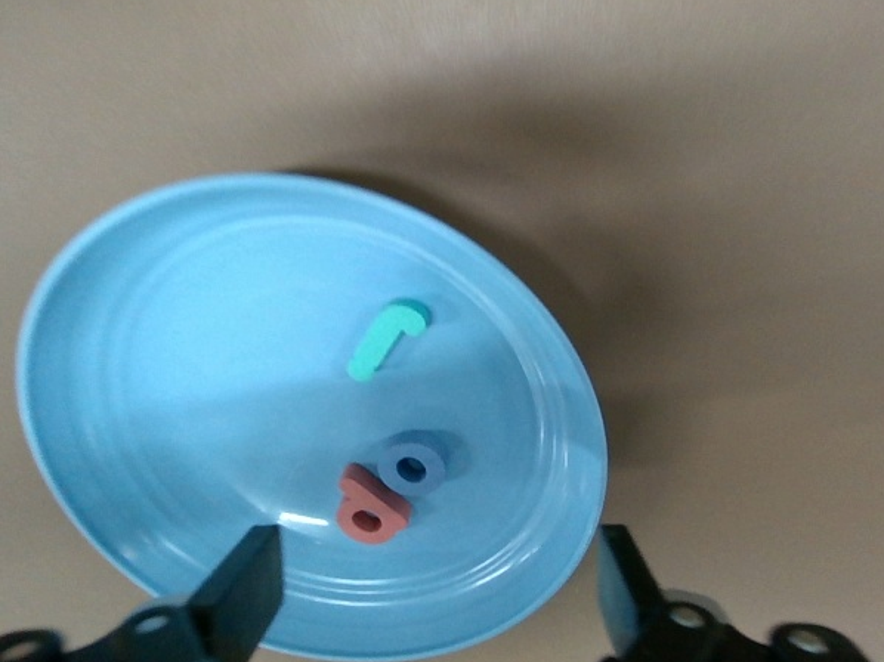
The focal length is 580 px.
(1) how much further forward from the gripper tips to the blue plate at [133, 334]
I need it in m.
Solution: 0.035 meters
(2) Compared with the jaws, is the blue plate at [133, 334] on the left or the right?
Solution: Left
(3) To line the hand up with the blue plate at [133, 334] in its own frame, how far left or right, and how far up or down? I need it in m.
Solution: 0.107 meters left, 0.056 meters up
